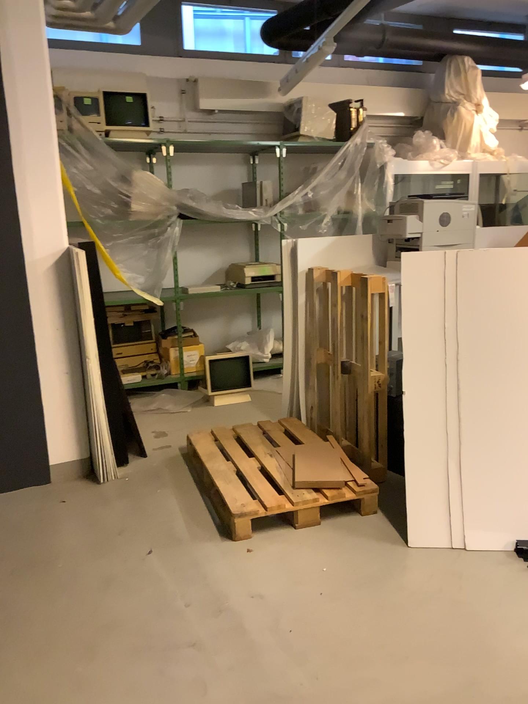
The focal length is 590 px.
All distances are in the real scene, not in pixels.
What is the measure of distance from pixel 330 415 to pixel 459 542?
1375mm

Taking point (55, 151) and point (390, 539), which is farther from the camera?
point (55, 151)

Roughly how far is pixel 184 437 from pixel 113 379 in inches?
31.1

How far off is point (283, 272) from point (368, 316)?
0.75 meters

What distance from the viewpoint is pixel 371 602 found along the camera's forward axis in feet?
7.68

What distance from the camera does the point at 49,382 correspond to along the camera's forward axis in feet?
11.4

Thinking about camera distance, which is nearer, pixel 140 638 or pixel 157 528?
pixel 140 638

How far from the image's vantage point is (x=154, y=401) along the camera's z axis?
4.93 m

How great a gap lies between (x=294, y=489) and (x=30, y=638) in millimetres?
1381

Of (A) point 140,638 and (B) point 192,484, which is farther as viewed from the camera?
(B) point 192,484

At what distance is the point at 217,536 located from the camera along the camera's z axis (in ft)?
9.44

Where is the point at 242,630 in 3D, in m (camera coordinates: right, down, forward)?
(-0.08, 1.09, 2.22)

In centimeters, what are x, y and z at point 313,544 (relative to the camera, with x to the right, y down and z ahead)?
(24, 95, 277)

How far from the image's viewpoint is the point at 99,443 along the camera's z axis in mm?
3512

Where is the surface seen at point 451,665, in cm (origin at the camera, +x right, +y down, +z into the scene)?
(65, 110, 201)

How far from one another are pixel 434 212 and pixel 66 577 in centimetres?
297

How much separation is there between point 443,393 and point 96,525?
188cm

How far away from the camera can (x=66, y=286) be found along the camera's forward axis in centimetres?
339

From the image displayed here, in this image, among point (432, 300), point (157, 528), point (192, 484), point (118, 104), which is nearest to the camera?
point (432, 300)

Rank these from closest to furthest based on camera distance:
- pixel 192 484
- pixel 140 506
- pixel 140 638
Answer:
1. pixel 140 638
2. pixel 140 506
3. pixel 192 484

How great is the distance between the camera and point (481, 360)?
9.11 feet

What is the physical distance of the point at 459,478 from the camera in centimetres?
278

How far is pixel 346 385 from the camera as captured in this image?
3734 mm
